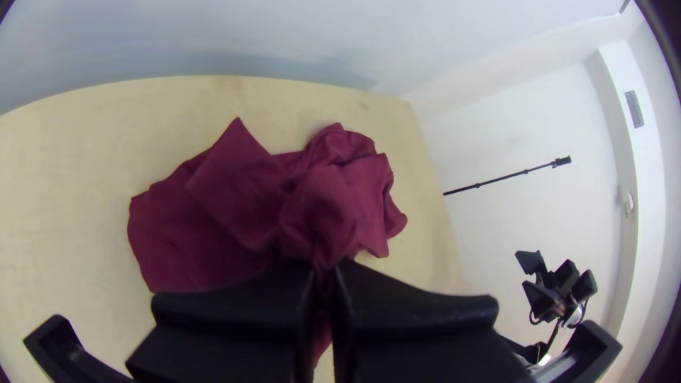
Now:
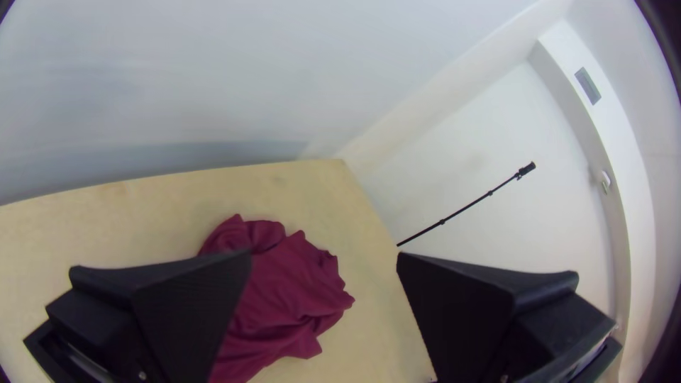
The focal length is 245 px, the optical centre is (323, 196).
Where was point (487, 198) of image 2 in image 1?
[522, 176]
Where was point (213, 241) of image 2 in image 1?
[321, 139]
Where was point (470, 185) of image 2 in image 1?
[509, 160]
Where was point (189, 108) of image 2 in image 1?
[294, 28]
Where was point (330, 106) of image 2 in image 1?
[406, 53]
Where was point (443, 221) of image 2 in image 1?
[478, 185]
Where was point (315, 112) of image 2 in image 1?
[393, 55]
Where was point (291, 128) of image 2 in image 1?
[370, 64]
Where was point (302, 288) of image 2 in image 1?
[383, 195]
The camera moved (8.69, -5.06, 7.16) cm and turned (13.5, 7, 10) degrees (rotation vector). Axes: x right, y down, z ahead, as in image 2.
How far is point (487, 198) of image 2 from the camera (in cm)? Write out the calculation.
Same point in image 1: (522, 176)
Lens distortion: too large to triangulate
Depth ≈ 147.8 cm
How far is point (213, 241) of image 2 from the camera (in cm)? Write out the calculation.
Same point in image 1: (321, 139)
Lens distortion: too large to triangulate
Depth ≈ 28.3 cm
